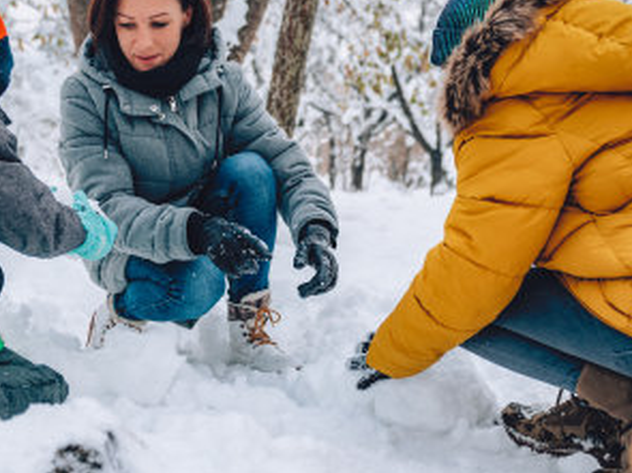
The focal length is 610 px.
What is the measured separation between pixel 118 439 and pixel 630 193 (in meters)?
1.43

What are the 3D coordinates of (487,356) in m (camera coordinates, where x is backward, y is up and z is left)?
(-2.07, -0.40, -0.56)

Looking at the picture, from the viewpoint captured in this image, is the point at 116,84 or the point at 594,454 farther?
the point at 116,84

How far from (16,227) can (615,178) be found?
1.60 m

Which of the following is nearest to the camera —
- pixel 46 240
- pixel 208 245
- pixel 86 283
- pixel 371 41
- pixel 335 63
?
pixel 46 240

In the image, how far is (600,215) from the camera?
1.76 metres

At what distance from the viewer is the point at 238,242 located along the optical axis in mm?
1993

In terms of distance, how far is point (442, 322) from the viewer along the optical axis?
182 centimetres

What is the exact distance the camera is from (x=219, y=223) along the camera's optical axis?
202 cm

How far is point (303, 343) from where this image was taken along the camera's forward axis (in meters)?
2.68

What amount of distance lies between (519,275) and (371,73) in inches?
347

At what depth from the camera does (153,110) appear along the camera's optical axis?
2297 mm

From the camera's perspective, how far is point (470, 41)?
6.05 feet

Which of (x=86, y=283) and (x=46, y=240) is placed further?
(x=86, y=283)

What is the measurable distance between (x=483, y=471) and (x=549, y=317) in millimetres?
504

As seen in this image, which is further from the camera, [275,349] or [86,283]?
[86,283]

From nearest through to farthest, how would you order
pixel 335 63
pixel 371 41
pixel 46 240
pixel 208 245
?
1. pixel 46 240
2. pixel 208 245
3. pixel 371 41
4. pixel 335 63

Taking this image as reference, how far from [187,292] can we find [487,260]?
1.19 m

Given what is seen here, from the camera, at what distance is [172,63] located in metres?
2.29

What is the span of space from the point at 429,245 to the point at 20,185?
272 cm

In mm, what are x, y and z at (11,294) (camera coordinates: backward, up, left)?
(-2826, -280, 1485)

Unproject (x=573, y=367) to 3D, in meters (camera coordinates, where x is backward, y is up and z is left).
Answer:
(-1.94, -0.41, -0.77)

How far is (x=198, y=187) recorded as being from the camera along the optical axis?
2.56m
